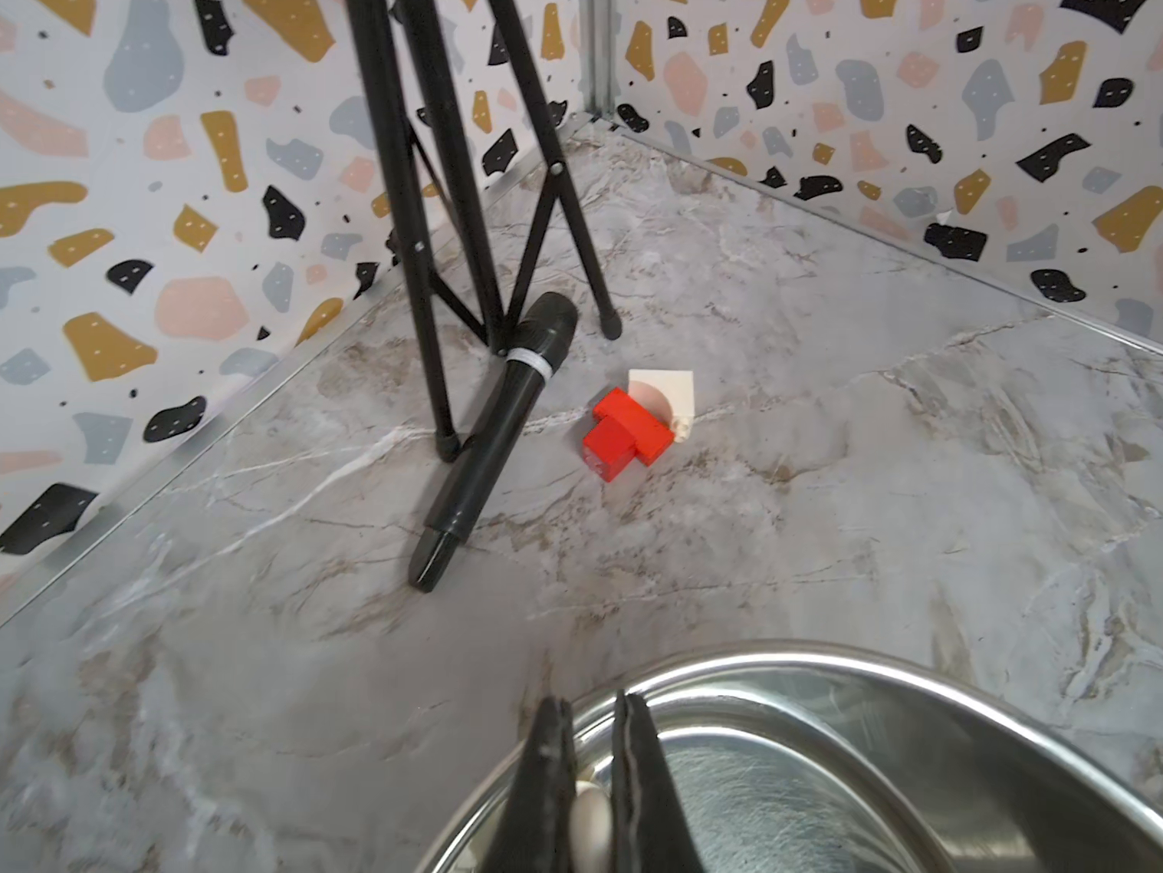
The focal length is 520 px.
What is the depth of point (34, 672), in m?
0.325
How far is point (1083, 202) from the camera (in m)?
0.451
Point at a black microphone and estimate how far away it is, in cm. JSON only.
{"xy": [540, 340], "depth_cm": 39.2}
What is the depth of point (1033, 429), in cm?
39.4
